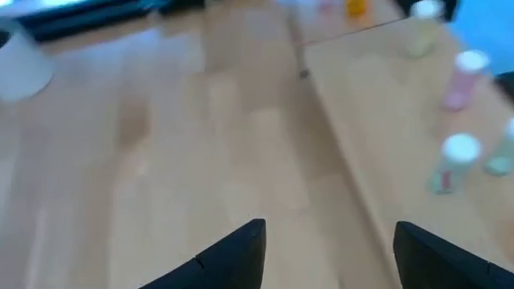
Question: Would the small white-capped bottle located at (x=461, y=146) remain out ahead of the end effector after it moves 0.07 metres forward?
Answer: yes

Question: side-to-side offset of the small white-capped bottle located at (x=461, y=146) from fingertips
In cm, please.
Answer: right by 11.8 centimetres

